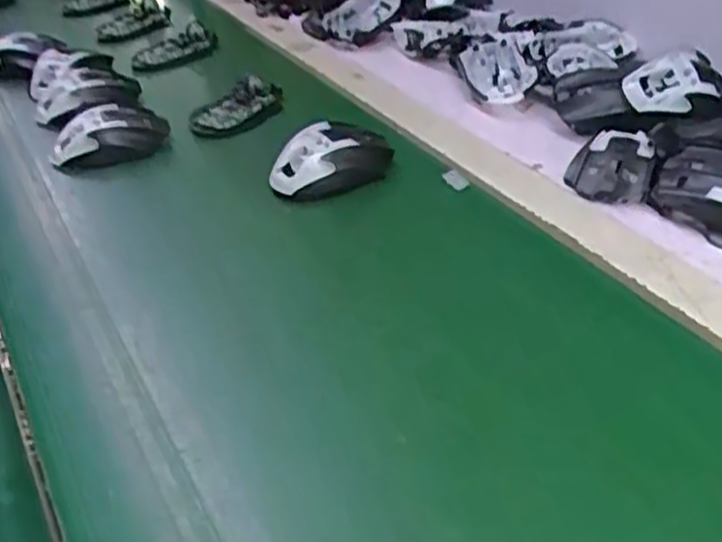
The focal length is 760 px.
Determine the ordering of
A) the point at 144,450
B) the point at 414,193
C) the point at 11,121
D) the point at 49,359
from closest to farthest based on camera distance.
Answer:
1. the point at 144,450
2. the point at 49,359
3. the point at 414,193
4. the point at 11,121

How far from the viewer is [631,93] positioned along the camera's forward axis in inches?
27.13

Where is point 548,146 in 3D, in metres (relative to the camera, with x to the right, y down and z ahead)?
(0.182, -0.121, 0.738)

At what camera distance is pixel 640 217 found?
0.624 metres

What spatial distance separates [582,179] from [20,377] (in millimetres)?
466

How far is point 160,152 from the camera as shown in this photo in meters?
0.763

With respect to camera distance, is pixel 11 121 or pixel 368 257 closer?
pixel 368 257

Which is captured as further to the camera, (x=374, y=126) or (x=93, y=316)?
(x=374, y=126)

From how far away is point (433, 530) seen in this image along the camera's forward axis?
413mm

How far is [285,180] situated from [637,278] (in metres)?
0.314

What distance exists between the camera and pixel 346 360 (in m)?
0.503

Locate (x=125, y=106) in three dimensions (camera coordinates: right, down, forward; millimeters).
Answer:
(-241, -168, 776)

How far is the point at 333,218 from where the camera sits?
646 millimetres

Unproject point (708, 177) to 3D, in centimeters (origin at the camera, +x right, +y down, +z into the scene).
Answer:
(26.6, -7.1, 58.2)

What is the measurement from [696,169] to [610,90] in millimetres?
150

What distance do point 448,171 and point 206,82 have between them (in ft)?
1.255

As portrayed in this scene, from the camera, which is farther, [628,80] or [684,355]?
[628,80]

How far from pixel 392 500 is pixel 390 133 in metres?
0.394

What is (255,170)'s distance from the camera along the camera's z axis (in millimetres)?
747

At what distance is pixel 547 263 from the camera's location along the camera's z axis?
579mm

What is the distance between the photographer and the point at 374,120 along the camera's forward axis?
0.727 metres

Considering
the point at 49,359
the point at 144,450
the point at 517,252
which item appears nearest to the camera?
the point at 144,450

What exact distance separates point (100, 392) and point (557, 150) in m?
0.467
